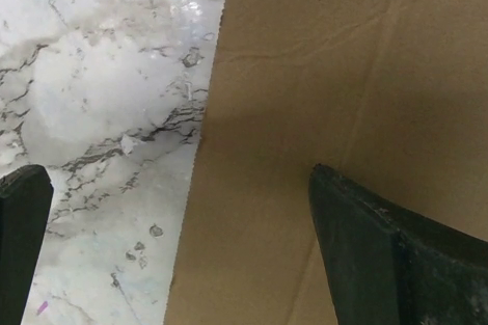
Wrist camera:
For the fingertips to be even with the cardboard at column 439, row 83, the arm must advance 0.01 meters.
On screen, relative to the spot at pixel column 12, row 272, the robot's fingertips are higher.
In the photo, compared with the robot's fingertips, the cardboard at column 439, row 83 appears higher.
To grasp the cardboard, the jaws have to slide right.
